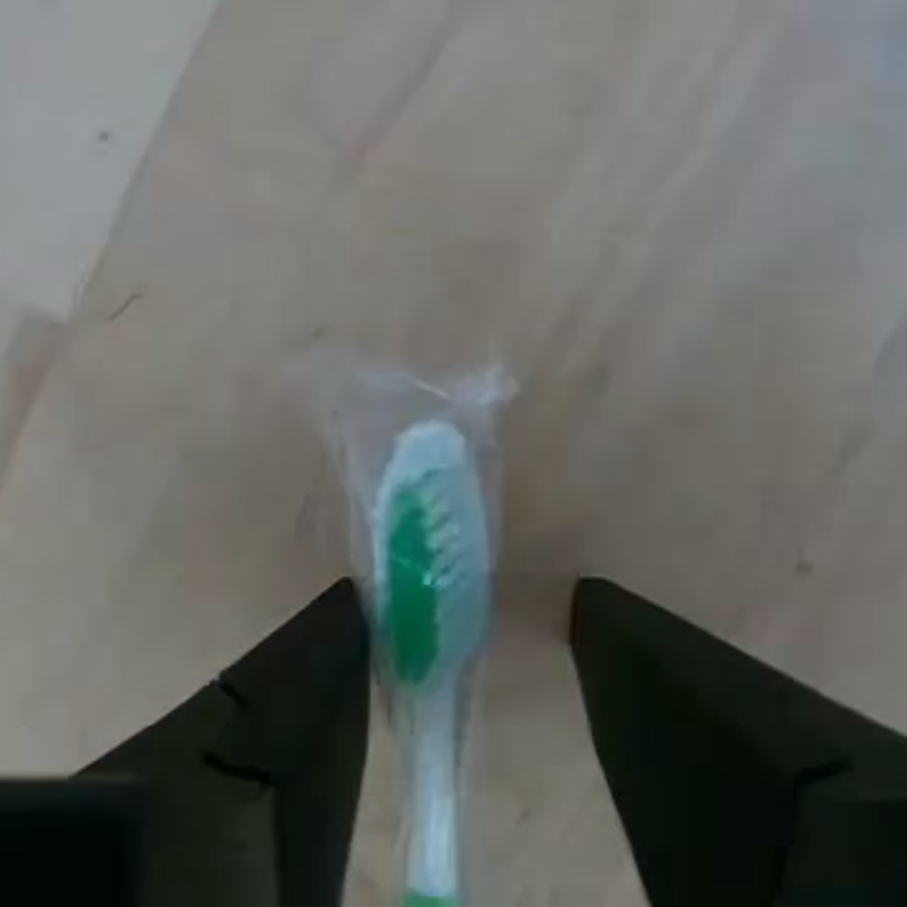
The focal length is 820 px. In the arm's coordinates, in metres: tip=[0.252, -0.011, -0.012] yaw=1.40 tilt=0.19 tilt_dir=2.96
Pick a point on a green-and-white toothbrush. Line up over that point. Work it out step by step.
Green-and-white toothbrush: pixel (416, 568)
Where the gripper would land: (472, 603)
Offset right in the picture ≈ -0.009 m
Offset up in the picture ≈ 0.009 m
Picture right, in the arm's axes = (cos(yaw), sin(yaw)) = (cos(1.40), sin(1.40)) = (0.170, 0.985)
Picture up, in the arm's axes = (-sin(yaw), cos(yaw)) = (-0.985, 0.170)
Move = offset right × picture right + offset up × picture up = -0.009 × (0.170, 0.985) + 0.009 × (-0.985, 0.170) = (-0.010, -0.007) m
Goal = tip + move = (0.252, -0.011) + (-0.010, -0.007) = (0.242, -0.018) m
Distance to move = √((-0.010)² + (-0.007)²) = 0.012 m
Lined up already (within 0.02 m)? 0.012 < 0.02, so yes
